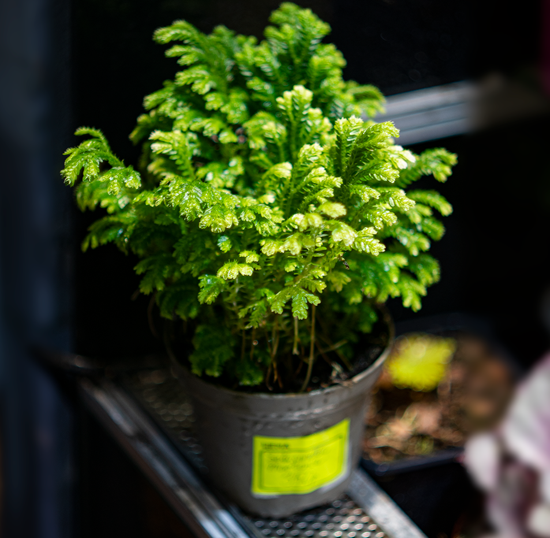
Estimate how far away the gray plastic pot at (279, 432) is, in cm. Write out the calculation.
Edge pixels: (173, 360), (386, 358)
Real size ≈ 9.8 cm
Size in pixels = √((386 - 173)² + (360 - 358)²) = 213 px
Focal length ≈ 2100 px
Depth = focal length × real size / size in pixels = 2100 × 9.8 / 213 = 96.6 cm
